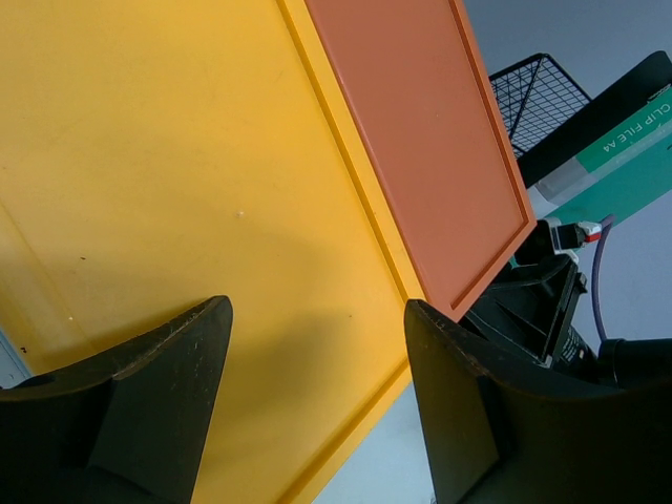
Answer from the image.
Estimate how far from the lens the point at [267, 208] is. 16.3 cm.
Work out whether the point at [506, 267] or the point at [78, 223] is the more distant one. The point at [506, 267].
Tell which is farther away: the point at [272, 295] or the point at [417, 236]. The point at [417, 236].
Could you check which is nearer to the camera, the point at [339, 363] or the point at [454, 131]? The point at [339, 363].
